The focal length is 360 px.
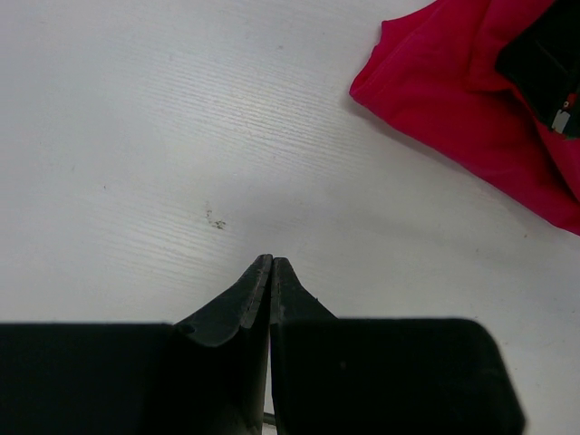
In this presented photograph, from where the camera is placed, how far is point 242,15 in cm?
23.7

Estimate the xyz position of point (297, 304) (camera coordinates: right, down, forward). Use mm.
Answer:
(3, 21, 92)

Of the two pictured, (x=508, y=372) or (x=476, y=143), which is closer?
(x=476, y=143)

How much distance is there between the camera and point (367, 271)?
26.7cm

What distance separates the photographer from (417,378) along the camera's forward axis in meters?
0.032

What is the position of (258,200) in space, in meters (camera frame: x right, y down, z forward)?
(-0.020, -0.016, 0.256)

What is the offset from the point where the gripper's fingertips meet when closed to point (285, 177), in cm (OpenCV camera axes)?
(0.4, -5.0, 10.5)

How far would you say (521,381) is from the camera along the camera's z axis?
28.8 centimetres

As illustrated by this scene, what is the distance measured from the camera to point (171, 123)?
0.804 ft

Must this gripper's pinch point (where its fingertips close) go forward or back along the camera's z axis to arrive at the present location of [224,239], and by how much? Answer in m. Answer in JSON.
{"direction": "forward", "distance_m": 0.109}

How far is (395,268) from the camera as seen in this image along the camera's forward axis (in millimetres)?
268

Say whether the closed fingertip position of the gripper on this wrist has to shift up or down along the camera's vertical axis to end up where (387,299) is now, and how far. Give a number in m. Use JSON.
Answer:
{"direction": "down", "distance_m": 0.042}

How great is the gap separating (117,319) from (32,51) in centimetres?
19.4

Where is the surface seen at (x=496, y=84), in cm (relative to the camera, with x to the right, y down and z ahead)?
(13.5, -8.9, 22.6)

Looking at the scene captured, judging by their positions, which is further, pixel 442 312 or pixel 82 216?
pixel 442 312

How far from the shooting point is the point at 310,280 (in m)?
0.266

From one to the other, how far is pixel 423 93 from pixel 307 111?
7.9 cm

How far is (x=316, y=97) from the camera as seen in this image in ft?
0.811

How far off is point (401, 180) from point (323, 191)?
0.192ft

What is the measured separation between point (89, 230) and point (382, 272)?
218mm

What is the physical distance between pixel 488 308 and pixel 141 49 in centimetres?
31.9

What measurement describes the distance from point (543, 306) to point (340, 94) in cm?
23.1

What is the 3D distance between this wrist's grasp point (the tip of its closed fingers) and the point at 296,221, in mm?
112

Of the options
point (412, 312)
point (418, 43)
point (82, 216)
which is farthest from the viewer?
point (412, 312)

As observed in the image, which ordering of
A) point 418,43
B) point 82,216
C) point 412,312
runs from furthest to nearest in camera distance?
point 412,312 > point 82,216 > point 418,43

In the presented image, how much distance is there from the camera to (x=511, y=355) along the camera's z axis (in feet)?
0.932

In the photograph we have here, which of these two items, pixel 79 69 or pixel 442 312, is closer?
pixel 79 69
